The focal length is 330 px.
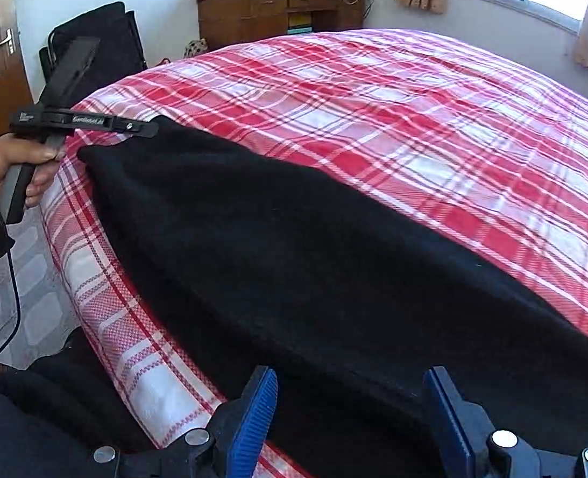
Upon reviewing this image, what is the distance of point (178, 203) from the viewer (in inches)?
10.91

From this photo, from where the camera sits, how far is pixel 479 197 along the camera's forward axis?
0.954 ft

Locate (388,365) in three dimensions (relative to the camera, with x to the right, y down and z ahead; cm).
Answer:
(5.2, 7.0, 16.9)

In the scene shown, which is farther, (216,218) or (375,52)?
(375,52)

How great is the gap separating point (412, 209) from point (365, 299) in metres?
0.12

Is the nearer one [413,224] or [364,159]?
[413,224]

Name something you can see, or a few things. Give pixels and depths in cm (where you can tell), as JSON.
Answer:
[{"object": "red plaid bed", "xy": [506, 131], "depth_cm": 42.3}, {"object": "black pants", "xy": [323, 260], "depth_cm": 22.3}, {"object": "dark chair", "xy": [103, 44]}, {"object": "wooden desk", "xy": [280, 12], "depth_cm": 173.1}]

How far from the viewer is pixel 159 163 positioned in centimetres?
31.9

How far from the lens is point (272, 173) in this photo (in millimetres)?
287

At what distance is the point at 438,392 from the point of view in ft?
0.28

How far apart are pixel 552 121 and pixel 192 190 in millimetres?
684

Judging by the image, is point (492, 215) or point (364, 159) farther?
point (364, 159)

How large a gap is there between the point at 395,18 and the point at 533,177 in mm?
2432

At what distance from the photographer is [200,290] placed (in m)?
0.22

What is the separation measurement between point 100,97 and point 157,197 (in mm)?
407

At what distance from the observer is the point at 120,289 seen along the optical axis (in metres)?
0.24

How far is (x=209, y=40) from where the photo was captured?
1.95 metres

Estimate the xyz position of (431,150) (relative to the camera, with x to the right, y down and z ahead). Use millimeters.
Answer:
(156, -108, 355)
